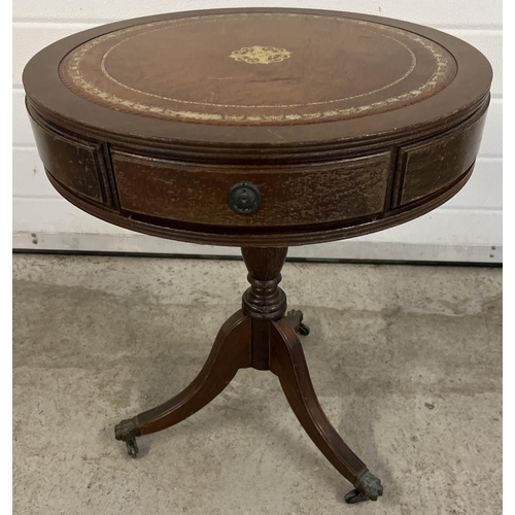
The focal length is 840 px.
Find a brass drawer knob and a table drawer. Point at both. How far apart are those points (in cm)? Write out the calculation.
Brass drawer knob: pixel (244, 198), depth ≈ 81.1 cm
Table drawer: pixel (270, 181), depth ≈ 80.4 cm
Gap across the image ≈ 2.9 cm
Depth gap = 81.1 − 80.4 = 0.7 cm
Straight-line distance = √(gap across the image² + depth gap²) = √(2.9² + 0.7²) = 3.0 cm
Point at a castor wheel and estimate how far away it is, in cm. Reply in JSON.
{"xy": [128, 435], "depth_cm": 121.1}
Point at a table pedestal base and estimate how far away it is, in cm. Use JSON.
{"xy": [260, 352], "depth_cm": 115.7}
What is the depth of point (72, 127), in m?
0.844
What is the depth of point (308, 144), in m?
0.789
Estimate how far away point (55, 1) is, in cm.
146.4
